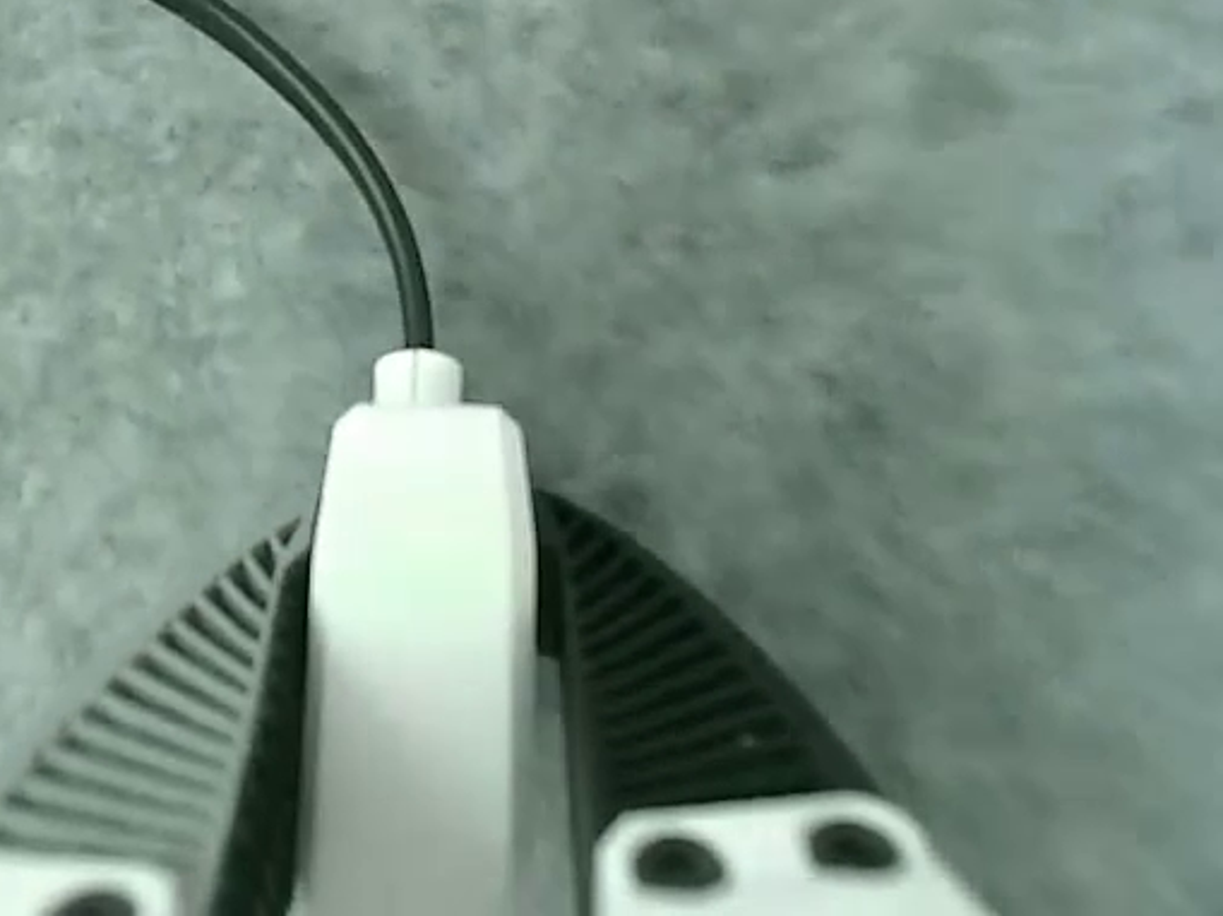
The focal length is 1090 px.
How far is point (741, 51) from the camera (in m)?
0.133
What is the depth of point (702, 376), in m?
0.133
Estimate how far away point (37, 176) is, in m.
0.137
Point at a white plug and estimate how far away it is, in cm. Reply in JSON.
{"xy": [416, 604], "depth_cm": 10.1}
